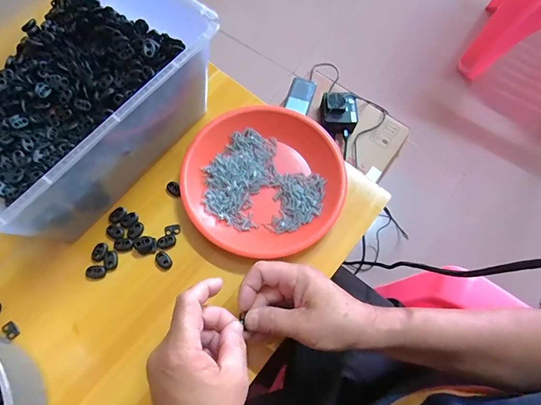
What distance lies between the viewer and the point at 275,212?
17.10 inches

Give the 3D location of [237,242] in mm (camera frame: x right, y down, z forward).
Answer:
(-37, 47, 410)

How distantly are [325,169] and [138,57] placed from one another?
266 millimetres

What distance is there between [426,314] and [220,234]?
9.05 inches

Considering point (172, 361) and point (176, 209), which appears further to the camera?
point (176, 209)

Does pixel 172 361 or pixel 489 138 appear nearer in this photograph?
pixel 172 361

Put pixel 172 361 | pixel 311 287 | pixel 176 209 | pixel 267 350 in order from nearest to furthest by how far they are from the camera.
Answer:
pixel 172 361, pixel 311 287, pixel 267 350, pixel 176 209

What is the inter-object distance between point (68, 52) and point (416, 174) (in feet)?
3.015

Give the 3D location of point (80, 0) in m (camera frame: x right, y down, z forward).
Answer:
(-0.248, -0.265, 0.464)

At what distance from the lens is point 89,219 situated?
16.95 inches

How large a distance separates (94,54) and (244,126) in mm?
217

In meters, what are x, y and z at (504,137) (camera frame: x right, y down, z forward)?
(0.705, -0.197, 1.072)

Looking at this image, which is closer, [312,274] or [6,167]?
[312,274]

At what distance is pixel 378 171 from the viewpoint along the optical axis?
0.763 m

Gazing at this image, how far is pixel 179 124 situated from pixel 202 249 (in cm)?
15.9

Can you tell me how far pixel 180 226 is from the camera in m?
0.425

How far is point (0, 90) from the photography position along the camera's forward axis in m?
0.455

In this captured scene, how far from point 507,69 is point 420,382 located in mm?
1111

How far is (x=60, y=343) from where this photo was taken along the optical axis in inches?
14.91

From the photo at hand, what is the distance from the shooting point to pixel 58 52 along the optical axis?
0.467 metres

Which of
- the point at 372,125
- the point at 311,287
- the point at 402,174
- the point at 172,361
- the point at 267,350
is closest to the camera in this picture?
the point at 172,361

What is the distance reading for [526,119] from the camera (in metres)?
1.146

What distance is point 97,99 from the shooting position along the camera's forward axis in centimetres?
44.6
